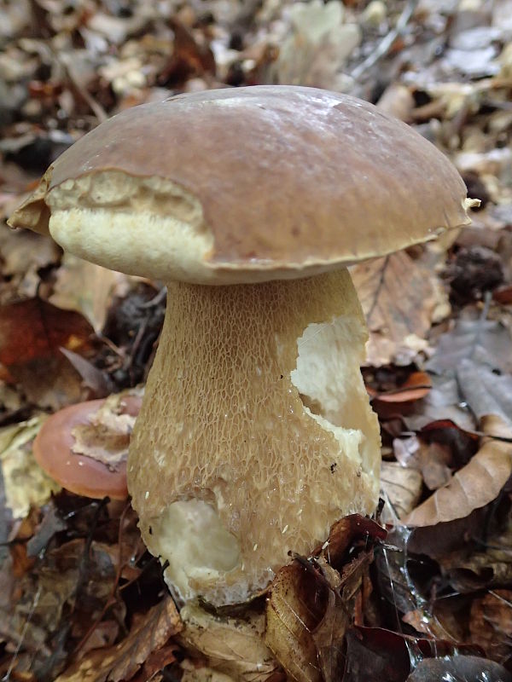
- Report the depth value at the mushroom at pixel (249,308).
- 8.5 in
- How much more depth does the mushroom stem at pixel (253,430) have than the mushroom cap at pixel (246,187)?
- 2.0 in
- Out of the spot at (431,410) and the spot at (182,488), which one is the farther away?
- the spot at (431,410)
